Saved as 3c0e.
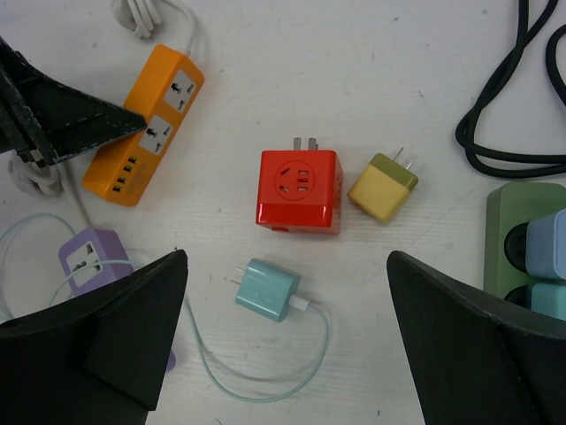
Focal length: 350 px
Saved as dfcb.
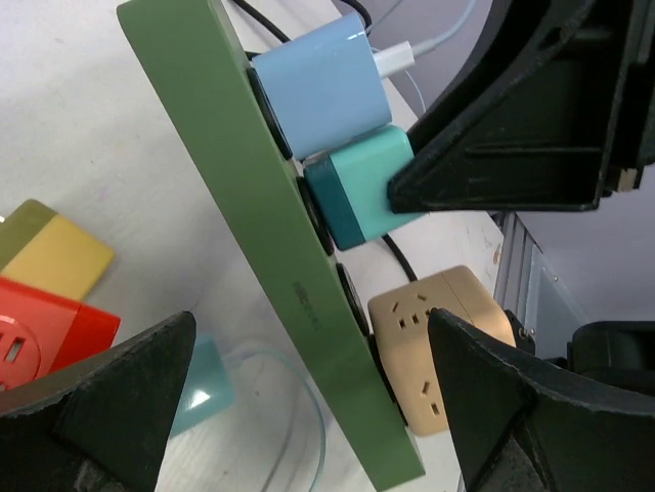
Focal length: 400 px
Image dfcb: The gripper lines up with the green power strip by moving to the left.
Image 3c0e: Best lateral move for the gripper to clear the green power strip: left.
